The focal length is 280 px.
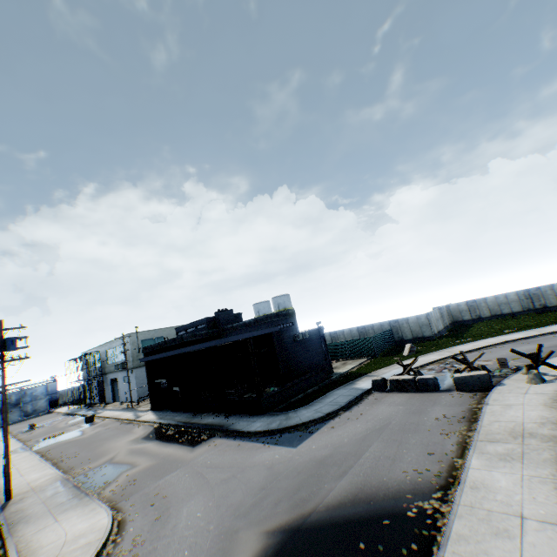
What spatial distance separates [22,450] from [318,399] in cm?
2919

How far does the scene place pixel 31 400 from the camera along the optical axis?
187 ft

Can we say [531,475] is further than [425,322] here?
No

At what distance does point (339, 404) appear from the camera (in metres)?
18.4

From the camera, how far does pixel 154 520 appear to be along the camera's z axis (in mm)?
10500

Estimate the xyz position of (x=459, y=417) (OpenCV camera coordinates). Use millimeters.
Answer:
(8511, 6511, 13062)

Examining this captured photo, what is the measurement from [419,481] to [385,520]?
2.09 meters

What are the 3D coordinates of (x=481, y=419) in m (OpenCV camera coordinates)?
(8.74, 6.05, 11.98)

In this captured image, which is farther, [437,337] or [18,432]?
[18,432]

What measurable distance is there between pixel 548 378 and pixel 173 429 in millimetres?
24924

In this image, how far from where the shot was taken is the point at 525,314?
37.1m

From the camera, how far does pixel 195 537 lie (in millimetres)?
9000

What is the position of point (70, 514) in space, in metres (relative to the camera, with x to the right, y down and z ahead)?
(-8.96, 10.16, 11.98)

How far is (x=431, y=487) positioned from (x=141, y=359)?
94.8 ft

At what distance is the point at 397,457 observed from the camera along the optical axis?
10922 mm

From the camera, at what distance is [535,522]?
6488 millimetres

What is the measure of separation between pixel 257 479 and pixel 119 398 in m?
43.4

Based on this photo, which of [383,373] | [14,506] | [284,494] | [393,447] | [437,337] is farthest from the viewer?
[437,337]

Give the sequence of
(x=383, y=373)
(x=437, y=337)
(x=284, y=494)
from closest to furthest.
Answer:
(x=284, y=494) → (x=383, y=373) → (x=437, y=337)

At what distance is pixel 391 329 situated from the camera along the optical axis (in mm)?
38062

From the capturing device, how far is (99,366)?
50.3 m

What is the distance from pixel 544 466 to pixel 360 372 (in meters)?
18.5

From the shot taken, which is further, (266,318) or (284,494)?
(266,318)
